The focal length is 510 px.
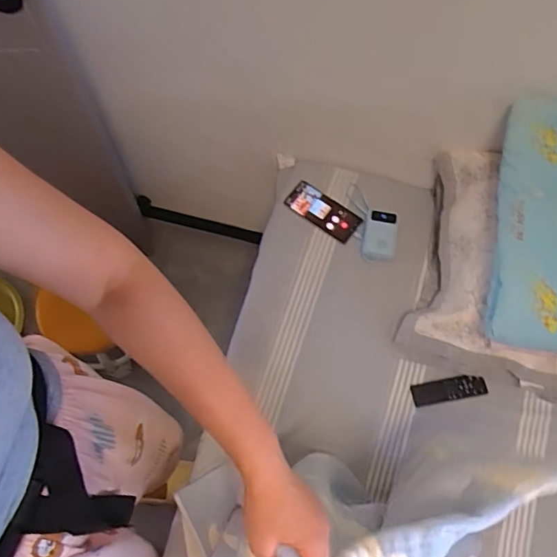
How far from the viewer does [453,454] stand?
2.130 ft

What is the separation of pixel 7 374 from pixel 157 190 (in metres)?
1.09

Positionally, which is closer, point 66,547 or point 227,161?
point 66,547

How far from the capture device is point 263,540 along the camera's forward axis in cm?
41.9

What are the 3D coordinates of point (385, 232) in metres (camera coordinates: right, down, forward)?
(0.216, -0.094, 1.023)

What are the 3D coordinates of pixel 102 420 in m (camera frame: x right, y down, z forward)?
(-0.193, 0.155, 0.551)

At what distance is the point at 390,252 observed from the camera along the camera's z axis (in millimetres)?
1009

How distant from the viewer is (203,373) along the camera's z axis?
1.426 feet

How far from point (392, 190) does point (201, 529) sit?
74.4 cm

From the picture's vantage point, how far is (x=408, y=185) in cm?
107.3

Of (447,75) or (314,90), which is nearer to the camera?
(447,75)

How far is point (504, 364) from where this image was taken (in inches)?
34.16

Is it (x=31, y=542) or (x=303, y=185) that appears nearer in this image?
(x=31, y=542)

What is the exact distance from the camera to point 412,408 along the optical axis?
91.3 cm

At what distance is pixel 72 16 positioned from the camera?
0.84 metres

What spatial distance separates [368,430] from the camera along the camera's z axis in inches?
34.37

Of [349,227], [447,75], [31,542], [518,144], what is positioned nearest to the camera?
[31,542]

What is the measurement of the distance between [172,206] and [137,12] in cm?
65.9

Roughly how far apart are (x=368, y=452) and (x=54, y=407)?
1.792 ft

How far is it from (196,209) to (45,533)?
1035 mm

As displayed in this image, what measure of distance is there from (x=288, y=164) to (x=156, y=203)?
0.48 meters

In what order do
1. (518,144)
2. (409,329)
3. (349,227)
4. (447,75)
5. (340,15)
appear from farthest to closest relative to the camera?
(349,227) > (409,329) > (518,144) > (447,75) > (340,15)

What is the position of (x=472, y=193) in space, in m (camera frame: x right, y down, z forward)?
(0.347, -0.152, 0.905)
